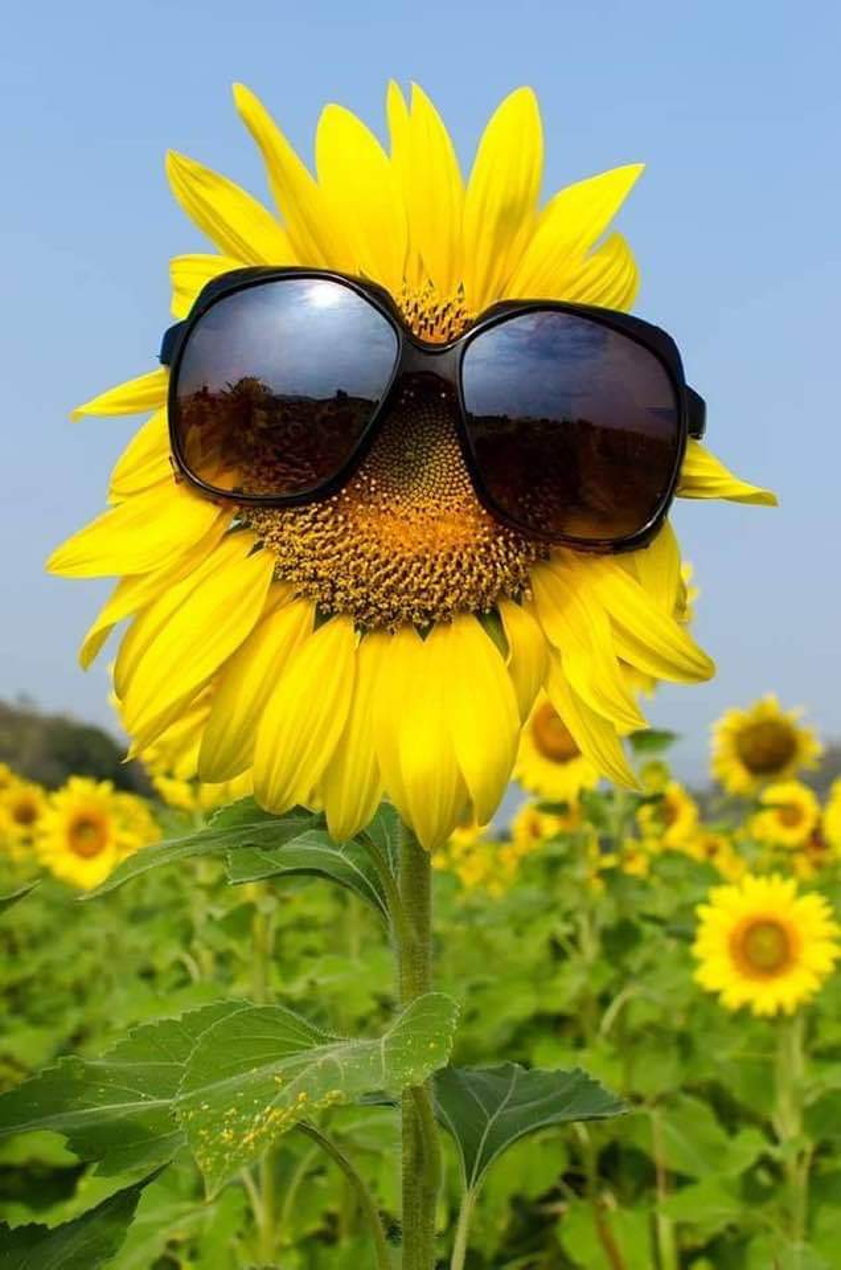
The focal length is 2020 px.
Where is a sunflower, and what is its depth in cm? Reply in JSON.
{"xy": [409, 535], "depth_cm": 54.6}
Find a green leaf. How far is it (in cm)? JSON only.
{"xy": [295, 1074], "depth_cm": 47.5}
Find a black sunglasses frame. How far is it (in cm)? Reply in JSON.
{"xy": [450, 377], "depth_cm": 53.2}
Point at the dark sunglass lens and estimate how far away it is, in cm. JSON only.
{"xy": [570, 426], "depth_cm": 53.9}
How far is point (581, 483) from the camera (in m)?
0.543
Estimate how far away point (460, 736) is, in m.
0.522
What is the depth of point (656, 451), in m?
0.539
